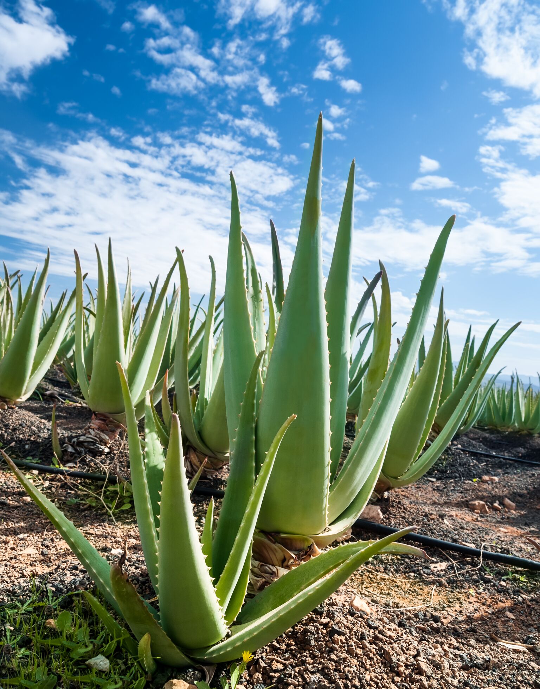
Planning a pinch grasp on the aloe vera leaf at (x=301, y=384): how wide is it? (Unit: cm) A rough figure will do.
Looks like 9 centimetres.
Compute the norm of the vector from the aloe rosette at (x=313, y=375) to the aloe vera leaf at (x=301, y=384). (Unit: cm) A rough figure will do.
Straight line: 2 centimetres.
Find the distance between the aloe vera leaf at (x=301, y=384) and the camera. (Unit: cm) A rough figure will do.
I'd say 78 centimetres.
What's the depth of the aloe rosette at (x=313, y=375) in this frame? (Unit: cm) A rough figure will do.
Looks like 79 centimetres.
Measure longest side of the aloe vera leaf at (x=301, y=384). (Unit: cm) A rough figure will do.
around 57 centimetres
